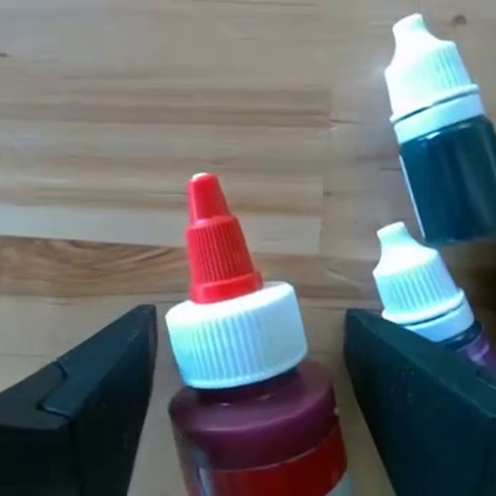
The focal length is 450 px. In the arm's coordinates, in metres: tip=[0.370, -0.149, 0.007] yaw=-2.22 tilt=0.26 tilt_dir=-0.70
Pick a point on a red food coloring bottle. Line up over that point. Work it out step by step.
Red food coloring bottle: pixel (243, 401)
Going straight down, the gripper lands at: (259, 328)
Error right in the image ≈ -0.005 m
Error up in the image ≈ -0.009 m
Image right, in the arm's axes = (cos(yaw), sin(yaw)) = (cos(-2.22), sin(-2.22)) = (-0.605, -0.797)
Image up, in the arm's axes = (-sin(yaw), cos(yaw)) = (0.797, -0.605)
Move = error right × image right + error up × image up = -0.005 × (-0.605, -0.797) + (-0.009) × (0.797, -0.605) = (-0.004, 0.009) m
New position = tip + move = (0.370, -0.149) + (-0.004, 0.009) = (0.366, -0.140) m
Distance to move = √((-0.004)² + 0.009²) = 0.010 m
Lined up before the move (within 0.02 m)? 0.010 < 0.02, so yes
